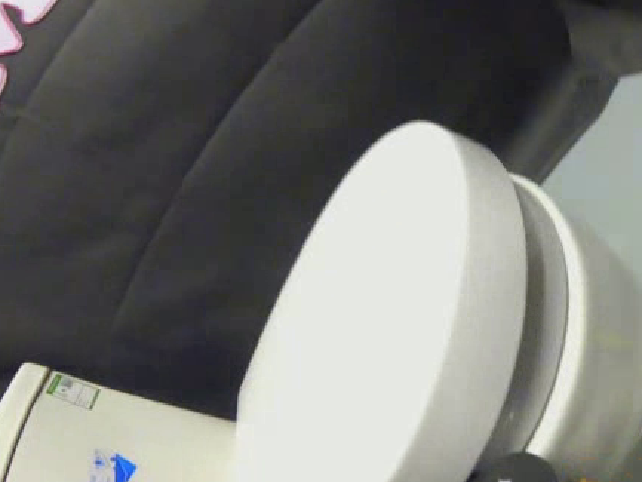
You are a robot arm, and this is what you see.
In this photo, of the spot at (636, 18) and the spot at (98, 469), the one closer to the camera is the spot at (98, 469).
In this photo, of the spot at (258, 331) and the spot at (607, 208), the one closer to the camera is the spot at (607, 208).
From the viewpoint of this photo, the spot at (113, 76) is 70.0 cm away.
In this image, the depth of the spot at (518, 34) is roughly 71.7 cm.
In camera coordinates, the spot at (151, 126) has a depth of 73.7 cm.
